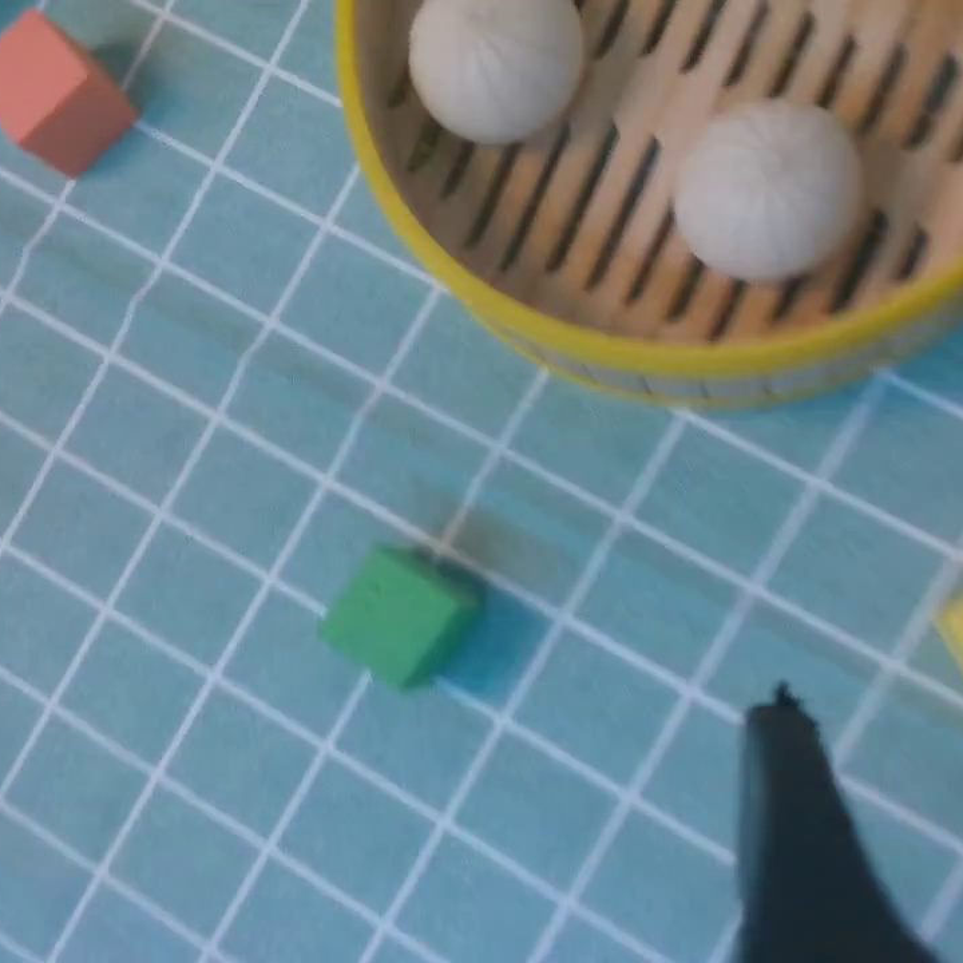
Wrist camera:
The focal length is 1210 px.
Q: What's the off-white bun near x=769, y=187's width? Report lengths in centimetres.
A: 5.1
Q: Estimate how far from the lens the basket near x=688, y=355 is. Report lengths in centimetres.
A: 32.7
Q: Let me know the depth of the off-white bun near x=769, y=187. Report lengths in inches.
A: 12.7
